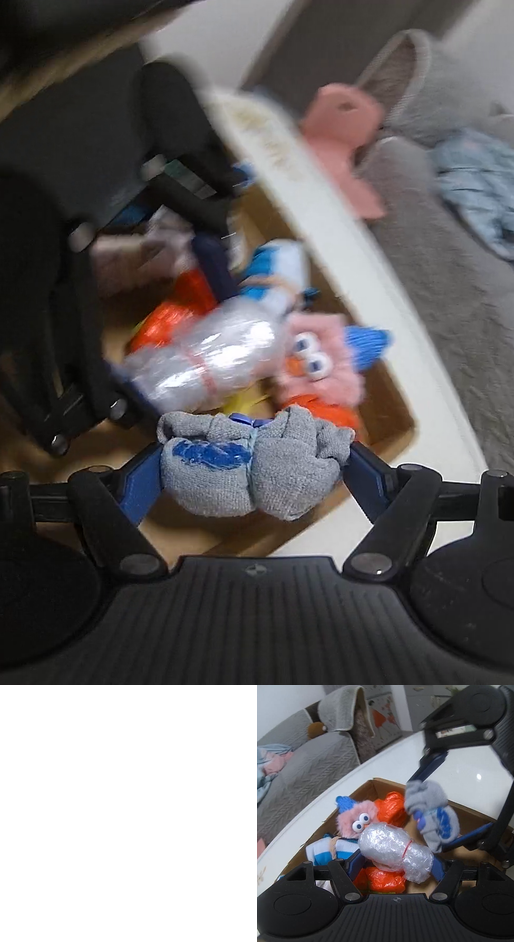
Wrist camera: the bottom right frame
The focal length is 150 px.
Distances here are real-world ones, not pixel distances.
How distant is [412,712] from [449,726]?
151.6 cm

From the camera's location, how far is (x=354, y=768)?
3.576ft

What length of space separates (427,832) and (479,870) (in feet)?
0.186

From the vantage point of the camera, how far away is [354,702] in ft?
2.644

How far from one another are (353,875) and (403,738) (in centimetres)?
174.5

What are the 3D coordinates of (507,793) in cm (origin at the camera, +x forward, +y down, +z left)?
(20.7, -4.1, -22.6)

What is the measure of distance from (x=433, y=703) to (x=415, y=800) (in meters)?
1.377

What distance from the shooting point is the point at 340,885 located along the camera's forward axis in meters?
0.072

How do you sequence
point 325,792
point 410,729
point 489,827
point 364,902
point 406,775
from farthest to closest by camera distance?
point 410,729, point 325,792, point 406,775, point 489,827, point 364,902

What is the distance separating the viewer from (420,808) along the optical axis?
0.419ft

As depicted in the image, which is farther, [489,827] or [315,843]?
[315,843]

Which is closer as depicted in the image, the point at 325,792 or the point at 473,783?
the point at 473,783

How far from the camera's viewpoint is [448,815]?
12.0 centimetres

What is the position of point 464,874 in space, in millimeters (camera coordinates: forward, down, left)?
(83, 41, -52)

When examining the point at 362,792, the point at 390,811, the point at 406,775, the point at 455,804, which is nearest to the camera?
the point at 455,804

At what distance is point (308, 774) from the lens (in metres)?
0.865

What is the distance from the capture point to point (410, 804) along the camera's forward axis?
0.436ft

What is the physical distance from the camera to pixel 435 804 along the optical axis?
4.80 inches

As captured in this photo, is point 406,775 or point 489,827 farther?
point 406,775

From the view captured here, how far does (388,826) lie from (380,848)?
0.91 inches

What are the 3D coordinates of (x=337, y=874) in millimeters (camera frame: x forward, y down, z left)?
(84, 38, 31)

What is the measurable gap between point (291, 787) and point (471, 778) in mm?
968

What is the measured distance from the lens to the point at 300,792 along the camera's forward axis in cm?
87.0
